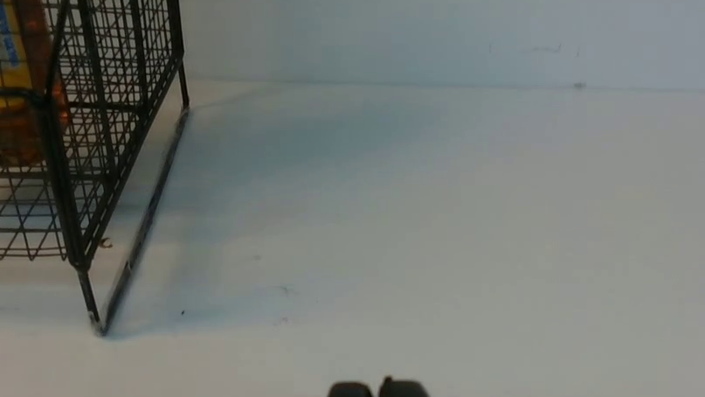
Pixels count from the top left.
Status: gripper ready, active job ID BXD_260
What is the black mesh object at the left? A wire basket or rack
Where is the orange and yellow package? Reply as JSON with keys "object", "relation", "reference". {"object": "orange and yellow package", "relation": "in", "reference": "black wire basket"}
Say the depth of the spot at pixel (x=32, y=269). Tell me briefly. About 0.409 meters.
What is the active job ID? BXD_260
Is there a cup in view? No, there isn't.
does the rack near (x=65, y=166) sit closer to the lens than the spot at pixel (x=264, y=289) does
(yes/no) Yes
